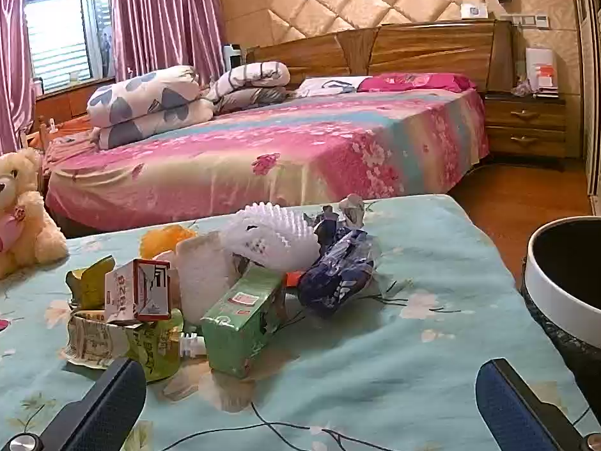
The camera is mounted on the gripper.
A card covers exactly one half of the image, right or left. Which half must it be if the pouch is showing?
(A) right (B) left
A
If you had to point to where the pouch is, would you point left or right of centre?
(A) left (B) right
A
